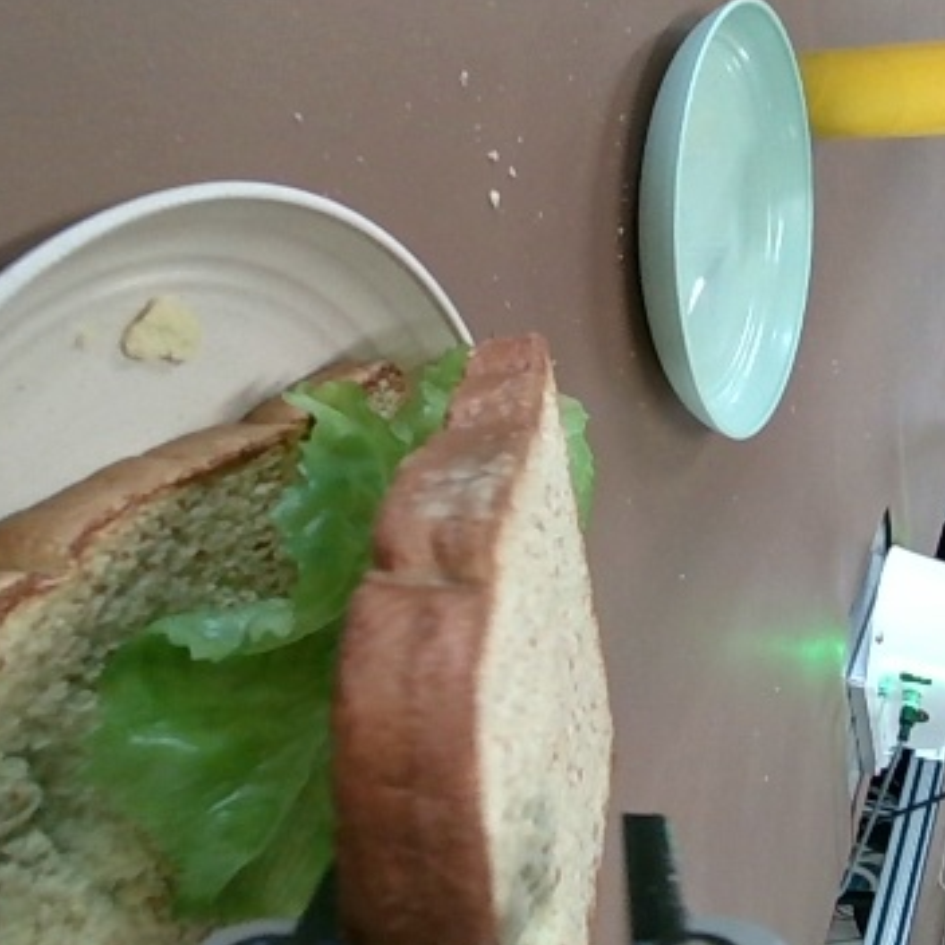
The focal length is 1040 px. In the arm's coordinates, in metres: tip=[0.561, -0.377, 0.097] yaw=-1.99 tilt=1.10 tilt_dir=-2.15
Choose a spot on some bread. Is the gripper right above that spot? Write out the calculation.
Bread: pixel (473, 736)
Spot straight below the gripper: (206, 780)
Gap right in the picture ≈ -0.044 m (measured in the arm's xy plane; from this camera angle, the point appears right of the landing spot)
Gap up in the picture ≈ 0.049 m
Picture right, in the arm's axes = (cos(yaw), sin(yaw)) = (cos(-1.99), sin(-1.99)) = (-0.407, -0.913)
Picture up, in the arm's axes = (-sin(yaw), cos(yaw)) = (0.913, -0.407)
Move = gap right · picture right + gap up · picture up = -0.044 · (-0.407, -0.913) + 0.049 · (0.913, -0.407) = (0.063, 0.020) m
New position = tip + move = (0.561, -0.377) + (0.063, 0.020) = (0.624, -0.357) m
Distance to move = √(0.063² + 0.020²) = 0.066 m
Lined up (within 0.02 m)? 0.066 ≥ 0.02, so no
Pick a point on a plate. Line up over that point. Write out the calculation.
Plate: pixel (20, 398)
Spot straight below the gripper: (206, 780)
Gap right in the picture ≈ -0.004 m
Gap up in the picture ≈ 0.071 m
Picture right, in the arm's axes = (cos(yaw), sin(yaw)) = (cos(-1.99), sin(-1.99)) = (-0.407, -0.913)
Picture up, in the arm's axes = (-sin(yaw), cos(yaw)) = (0.913, -0.407)
Move = gap right · picture right + gap up · picture up = -0.004 · (-0.407, -0.913) + 0.071 · (0.913, -0.407) = (0.066, -0.025) m
New position = tip + move = (0.561, -0.377) + (0.066, -0.025) = (0.627, -0.402) m
Distance to move = √(0.066² + (-0.025)²) = 0.071 m
Already lined up (within 0.02 m)? 0.071 ≥ 0.02, so no
